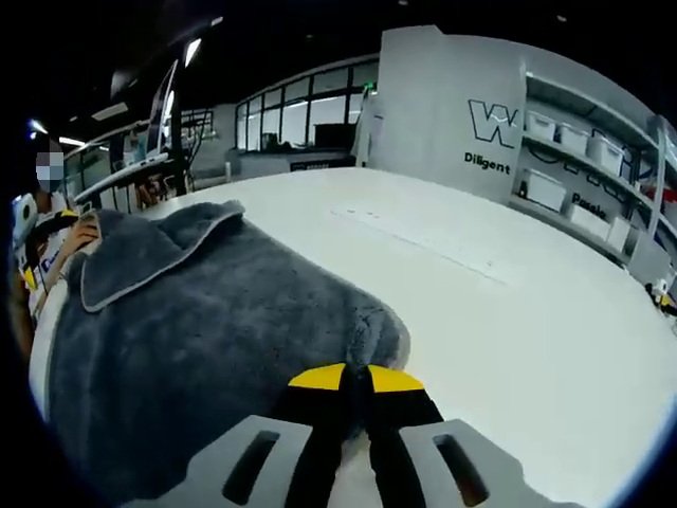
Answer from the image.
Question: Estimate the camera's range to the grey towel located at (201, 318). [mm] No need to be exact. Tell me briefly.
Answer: About 129 mm.

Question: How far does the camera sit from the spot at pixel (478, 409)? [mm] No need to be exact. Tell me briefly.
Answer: Roughly 95 mm.

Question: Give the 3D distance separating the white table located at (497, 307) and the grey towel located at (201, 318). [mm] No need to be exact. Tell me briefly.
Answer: ~252 mm

